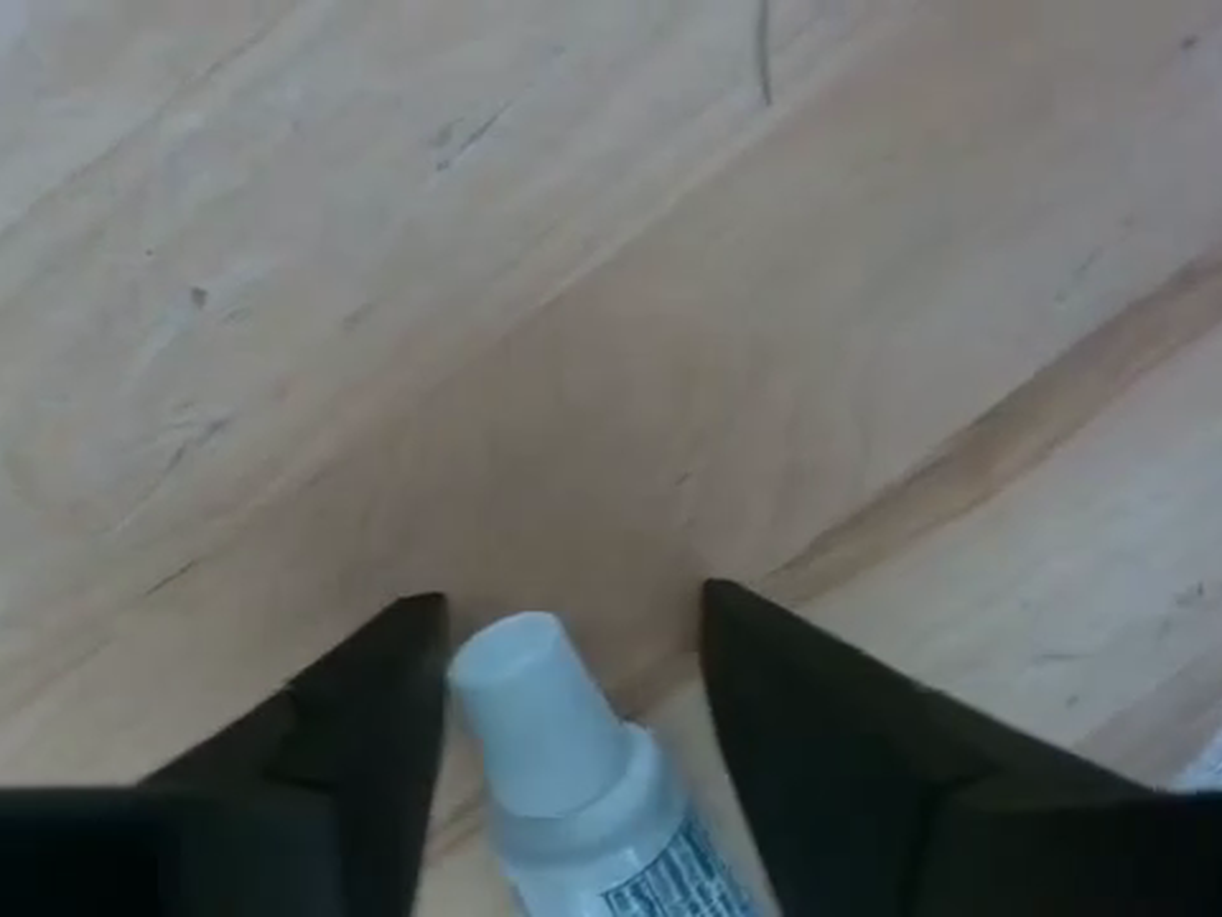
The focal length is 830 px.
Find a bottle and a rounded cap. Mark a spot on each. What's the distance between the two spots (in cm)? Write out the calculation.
Bottle: pixel (599, 836), depth ~ 9.1 cm
Rounded cap: pixel (548, 729), depth ~ 9.3 cm
Gap across the image ~ 1.3 cm
Depth gap = 9.3 - 9.1 = 0.2 cm
Straight-line distance = sqrt(gap across the image**2 + depth gap**2) = sqrt(1.3**2 + 0.2**2) = 1.3 cm
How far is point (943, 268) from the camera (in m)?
0.101
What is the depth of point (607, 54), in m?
0.096
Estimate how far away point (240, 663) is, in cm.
10.4
